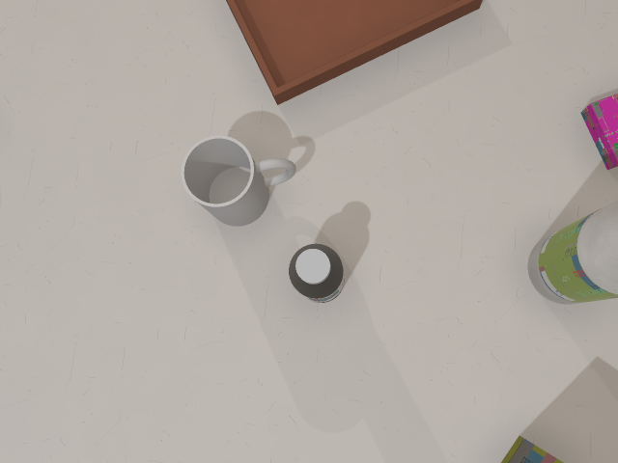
### How far would I have to move to get from the bottle seen at column 317, row 273 to the mug seen at column 227, row 177 in a straight line? (in mm)
209 mm

### How far away from the viewer does the point at column 204, row 68 sit? (in mm)
728 mm

### What distance is the mug seen at column 227, row 177 from the camera at? (in mm)
701 mm

